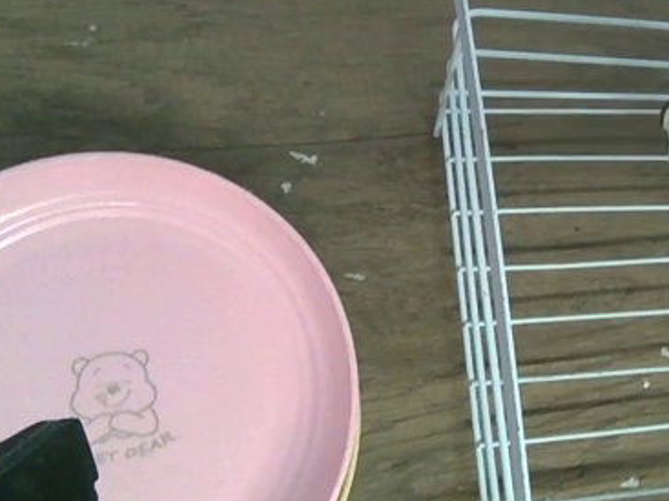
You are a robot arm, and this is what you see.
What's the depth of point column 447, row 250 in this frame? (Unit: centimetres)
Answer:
39.0 centimetres
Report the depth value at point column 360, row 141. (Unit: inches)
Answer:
15.7 inches
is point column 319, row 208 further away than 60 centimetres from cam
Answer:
no
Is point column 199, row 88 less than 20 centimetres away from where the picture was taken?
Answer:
no
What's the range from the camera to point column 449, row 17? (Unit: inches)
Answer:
16.9 inches
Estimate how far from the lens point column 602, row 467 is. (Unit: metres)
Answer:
0.370 metres
